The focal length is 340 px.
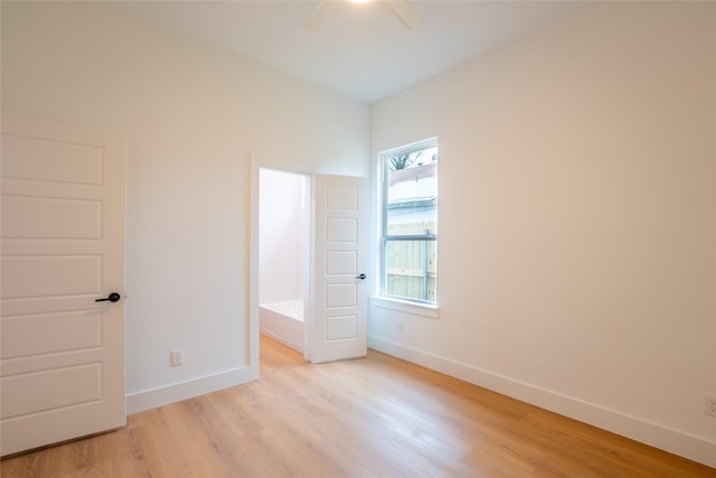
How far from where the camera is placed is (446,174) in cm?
349

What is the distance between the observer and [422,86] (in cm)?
372

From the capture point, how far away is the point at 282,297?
230 inches

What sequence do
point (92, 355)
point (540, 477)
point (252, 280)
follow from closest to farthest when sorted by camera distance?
point (540, 477) → point (92, 355) → point (252, 280)

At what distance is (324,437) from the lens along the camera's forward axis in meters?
2.29

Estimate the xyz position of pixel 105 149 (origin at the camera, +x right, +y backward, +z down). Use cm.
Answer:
(-174, -234, -62)

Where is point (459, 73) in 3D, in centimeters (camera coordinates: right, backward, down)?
(101, -338, -164)

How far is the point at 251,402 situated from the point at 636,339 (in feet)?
9.48

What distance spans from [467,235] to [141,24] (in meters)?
3.29

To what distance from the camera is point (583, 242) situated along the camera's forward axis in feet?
8.39

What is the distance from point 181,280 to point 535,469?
2.84 metres

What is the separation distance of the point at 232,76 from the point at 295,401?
2.94m

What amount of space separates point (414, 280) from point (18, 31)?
381 cm

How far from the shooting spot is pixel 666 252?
220cm

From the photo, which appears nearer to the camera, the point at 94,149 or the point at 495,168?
the point at 94,149

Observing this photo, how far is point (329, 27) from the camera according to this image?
2799 millimetres

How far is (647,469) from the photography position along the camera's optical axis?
78.4 inches

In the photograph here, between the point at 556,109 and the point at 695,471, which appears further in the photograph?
the point at 556,109

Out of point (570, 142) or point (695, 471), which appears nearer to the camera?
point (695, 471)

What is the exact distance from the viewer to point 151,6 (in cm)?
255

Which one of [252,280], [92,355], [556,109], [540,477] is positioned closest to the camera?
[540,477]

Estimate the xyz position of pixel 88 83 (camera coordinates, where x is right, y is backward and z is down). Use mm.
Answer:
(-1959, -2479, -1133)

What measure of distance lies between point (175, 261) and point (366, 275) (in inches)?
79.4
